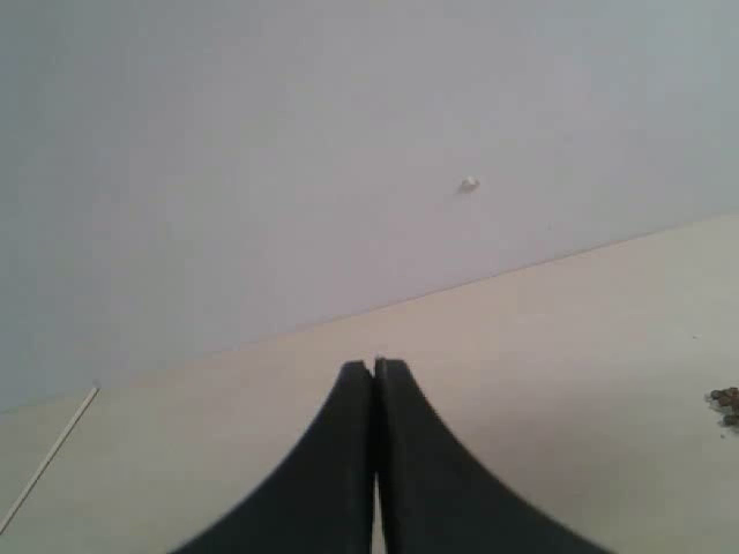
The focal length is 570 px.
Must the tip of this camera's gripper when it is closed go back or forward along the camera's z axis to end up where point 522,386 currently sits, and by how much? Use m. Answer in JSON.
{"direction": "forward", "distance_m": 0.373}

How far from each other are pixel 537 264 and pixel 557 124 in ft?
0.577

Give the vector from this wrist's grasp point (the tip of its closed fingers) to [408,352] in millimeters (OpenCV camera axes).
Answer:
(41, 74, 476)

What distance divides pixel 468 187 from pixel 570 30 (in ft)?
0.619

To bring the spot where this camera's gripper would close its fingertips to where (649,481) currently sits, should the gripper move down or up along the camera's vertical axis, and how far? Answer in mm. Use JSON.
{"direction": "down", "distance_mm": 115}

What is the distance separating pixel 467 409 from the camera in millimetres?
483

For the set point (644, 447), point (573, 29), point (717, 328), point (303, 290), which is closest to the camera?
point (644, 447)

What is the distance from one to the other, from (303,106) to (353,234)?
157mm

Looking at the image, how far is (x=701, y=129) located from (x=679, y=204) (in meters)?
0.089

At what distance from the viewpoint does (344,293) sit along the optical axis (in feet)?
2.285

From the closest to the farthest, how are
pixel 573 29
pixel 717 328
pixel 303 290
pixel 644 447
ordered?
pixel 644 447
pixel 717 328
pixel 573 29
pixel 303 290

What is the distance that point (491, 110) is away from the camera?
0.611 metres

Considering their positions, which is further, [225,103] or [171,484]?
[225,103]

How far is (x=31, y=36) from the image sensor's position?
550mm

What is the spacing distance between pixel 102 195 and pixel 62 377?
257 mm

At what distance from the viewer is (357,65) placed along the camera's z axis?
0.581m

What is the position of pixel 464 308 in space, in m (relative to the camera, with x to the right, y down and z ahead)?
(0.112, 0.066, 0.653)

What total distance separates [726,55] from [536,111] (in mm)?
205

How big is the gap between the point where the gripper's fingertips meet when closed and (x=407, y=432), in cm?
3.4

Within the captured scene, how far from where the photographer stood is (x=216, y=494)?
474mm

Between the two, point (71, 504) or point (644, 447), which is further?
point (71, 504)

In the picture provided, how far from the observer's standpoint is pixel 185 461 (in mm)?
532

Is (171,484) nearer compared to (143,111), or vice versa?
(171,484)

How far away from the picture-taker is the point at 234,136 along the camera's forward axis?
1.983 ft

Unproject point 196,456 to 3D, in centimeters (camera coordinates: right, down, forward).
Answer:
(-15.9, 19.1, 53.3)

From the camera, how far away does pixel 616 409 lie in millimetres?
436

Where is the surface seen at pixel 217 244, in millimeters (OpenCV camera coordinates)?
(-173, -8, 657)
